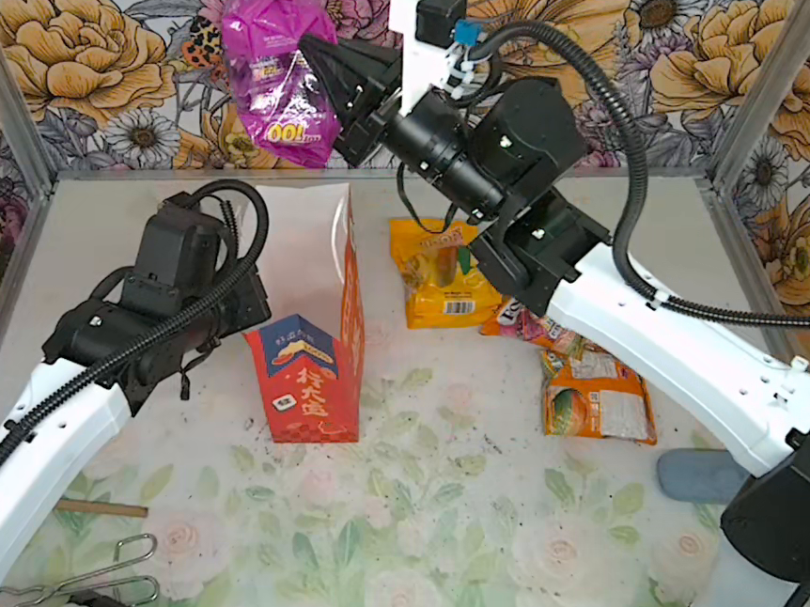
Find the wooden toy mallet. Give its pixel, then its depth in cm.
(67, 505), 87.4 cm
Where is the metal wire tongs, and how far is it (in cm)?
(65, 586), 81.4 cm
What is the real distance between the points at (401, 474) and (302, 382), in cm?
19.5
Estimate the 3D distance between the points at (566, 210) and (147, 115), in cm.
82.7
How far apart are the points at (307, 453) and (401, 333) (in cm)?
22.4
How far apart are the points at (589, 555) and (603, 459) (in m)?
0.126
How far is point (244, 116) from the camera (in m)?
0.597
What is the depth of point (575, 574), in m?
0.827
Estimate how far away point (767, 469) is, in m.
0.464
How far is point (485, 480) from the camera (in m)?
0.899
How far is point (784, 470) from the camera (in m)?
0.436
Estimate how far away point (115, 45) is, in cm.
108.3
